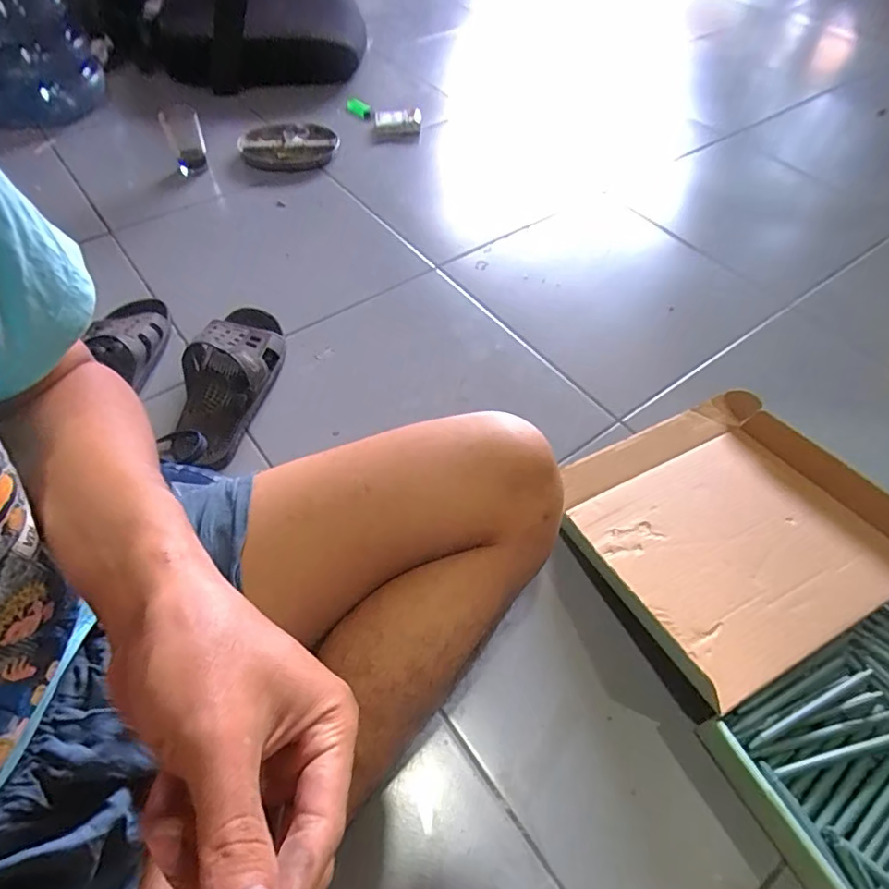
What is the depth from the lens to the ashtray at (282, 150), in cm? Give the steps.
Opposite edges: (237, 147), (338, 147)
Actual size across the view ≈ 20.7 cm
Size in pixels = 338 - 237 = 101 px
Focal length ≈ 540 px
Distance = focal length * actual size / size in pixels = 540 * 20.7 / 101 = 110.7 cm
